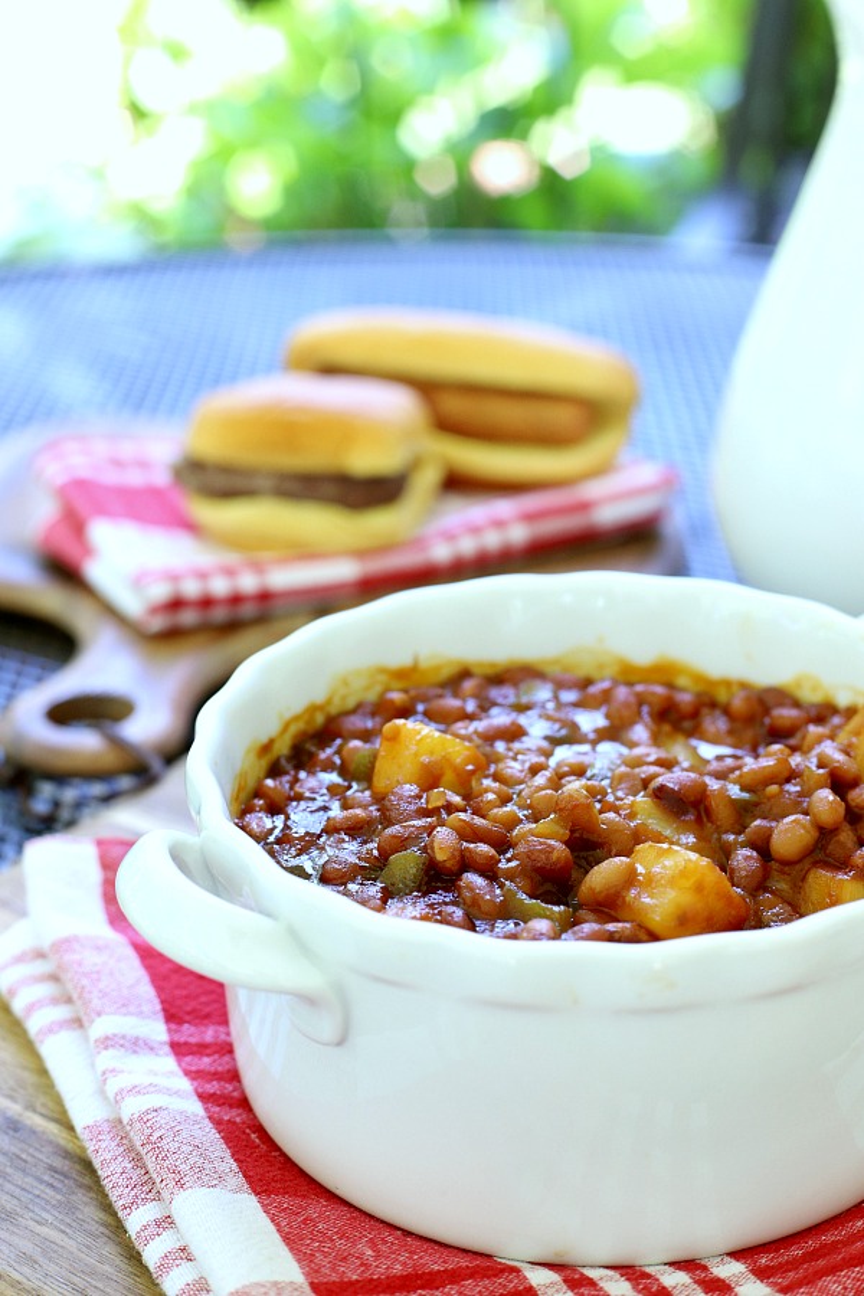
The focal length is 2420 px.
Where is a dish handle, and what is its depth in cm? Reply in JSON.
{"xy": [221, 932], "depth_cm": 47.8}
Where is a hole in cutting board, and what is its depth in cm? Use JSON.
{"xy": [91, 709], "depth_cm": 68.3}
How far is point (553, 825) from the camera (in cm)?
51.4
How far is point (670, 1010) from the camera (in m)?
0.467
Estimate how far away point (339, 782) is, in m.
0.551
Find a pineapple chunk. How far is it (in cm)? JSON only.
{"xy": [666, 892], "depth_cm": 49.2}
